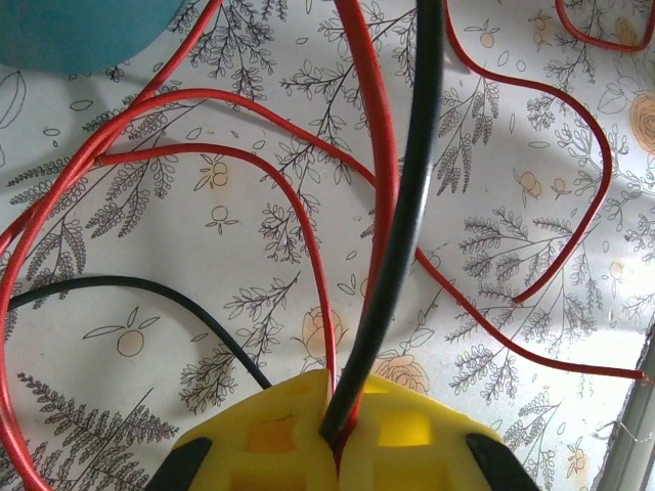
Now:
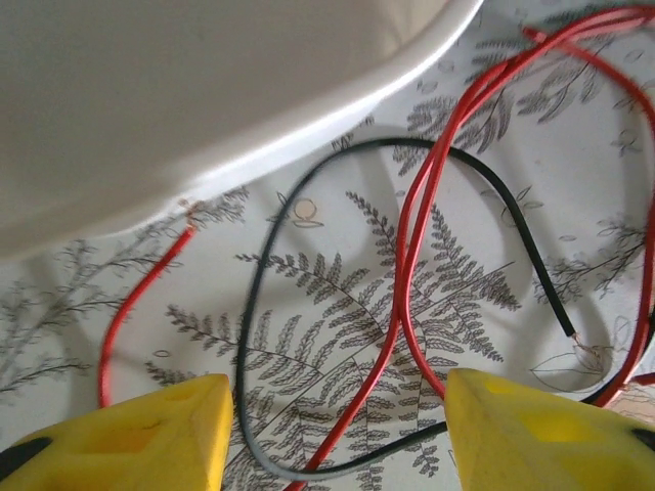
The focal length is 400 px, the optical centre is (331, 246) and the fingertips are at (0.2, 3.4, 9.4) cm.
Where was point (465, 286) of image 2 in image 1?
[106, 443]
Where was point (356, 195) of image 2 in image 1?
out of view
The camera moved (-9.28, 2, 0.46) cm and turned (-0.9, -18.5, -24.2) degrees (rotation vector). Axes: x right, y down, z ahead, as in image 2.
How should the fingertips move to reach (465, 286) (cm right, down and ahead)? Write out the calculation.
Same point in image 1: (106, 443)
Lens distortion: small
Corrected for the turn = (106, 443) rotated by (0.9, 18.5, 24.2) degrees = (203, 340)
Parallax in x = 203 - 465 = -262 px
Pixels from centre = 203 - 331 = -128 px
Depth = (focal length * move right - pixels from centre * move ahead) / parallax = (400 * (-9.28) - (-128) * 0.46) / (-262) = (-3712 - (-58.88)) / (-262) = -3653.12 / (-262) = 13.9 cm
Right of the camera = (x - centre x) * depth / focal length = (465 - 331) * 13.9 / 400 = 4.7 cm
Down from the camera = (y - centre y) * depth / focal length = (286 - 246) * 13.9 / 400 = 1.4 cm
From the fingertips = (right, down, depth) - fingertips = (4.7, 1.4, 13.9) - (0.2, 3.4, 9.4) = (4.5, -2.0, 4.5) cm
Would closing now pinch that exact spot? no
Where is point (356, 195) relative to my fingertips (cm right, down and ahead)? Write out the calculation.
Same point in image 1: out of view, so can't triangulate
Depth: about 13.7 cm
Right of the camera = (x - centre x) * depth / focal length = (356 - 331) * 13.7 / 400 = 0.9 cm
Down from the camera = (y - centre y) * depth / focal length = (195 - 246) * 13.7 / 400 = -1.7 cm
From the fingertips = (right, down, depth) - fingertips = (0.9, -1.7, 13.7) - (0.2, 3.4, 9.4) = (0.7, -5.1, 4.3) cm
Would closing now pinch that exact spot? no
